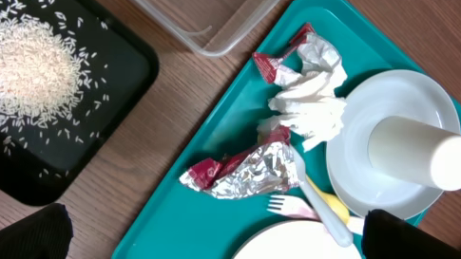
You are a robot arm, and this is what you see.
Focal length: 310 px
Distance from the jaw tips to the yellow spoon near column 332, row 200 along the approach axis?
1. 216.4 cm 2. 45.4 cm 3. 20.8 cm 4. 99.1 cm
3

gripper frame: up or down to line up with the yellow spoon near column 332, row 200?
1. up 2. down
2

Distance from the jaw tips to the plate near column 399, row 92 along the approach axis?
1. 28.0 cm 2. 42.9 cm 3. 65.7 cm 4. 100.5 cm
1

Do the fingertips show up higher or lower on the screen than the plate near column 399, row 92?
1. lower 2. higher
1

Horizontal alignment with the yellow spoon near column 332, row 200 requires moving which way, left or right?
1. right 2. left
1

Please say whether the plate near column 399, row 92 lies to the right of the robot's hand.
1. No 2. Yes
2

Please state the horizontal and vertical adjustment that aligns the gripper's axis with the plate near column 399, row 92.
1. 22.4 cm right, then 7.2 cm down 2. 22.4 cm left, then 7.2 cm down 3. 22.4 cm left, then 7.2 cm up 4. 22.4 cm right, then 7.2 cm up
1

